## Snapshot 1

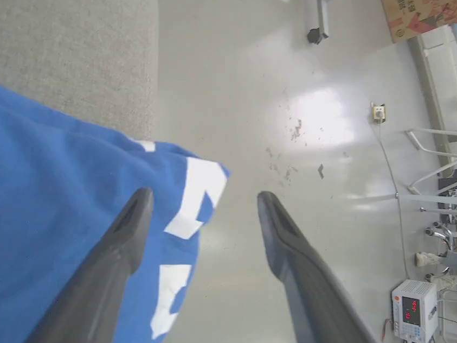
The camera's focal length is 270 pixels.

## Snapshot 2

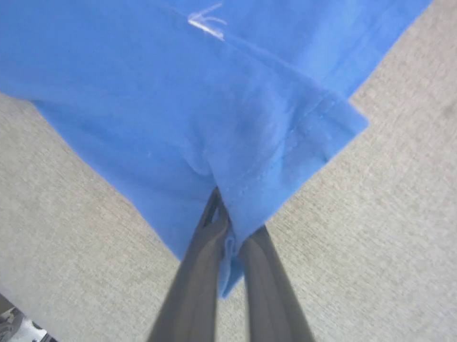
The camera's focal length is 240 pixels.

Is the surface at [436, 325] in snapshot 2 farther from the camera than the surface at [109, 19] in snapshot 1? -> no
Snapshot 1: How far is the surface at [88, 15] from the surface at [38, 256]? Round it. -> 15 cm
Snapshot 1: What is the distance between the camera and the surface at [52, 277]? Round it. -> 13 cm
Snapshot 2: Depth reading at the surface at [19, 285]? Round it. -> 16 cm
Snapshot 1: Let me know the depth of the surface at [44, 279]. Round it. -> 13 cm
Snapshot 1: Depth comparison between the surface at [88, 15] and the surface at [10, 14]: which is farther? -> the surface at [88, 15]
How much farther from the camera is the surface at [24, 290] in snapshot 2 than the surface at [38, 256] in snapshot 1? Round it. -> 3 cm
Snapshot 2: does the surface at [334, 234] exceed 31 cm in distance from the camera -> no
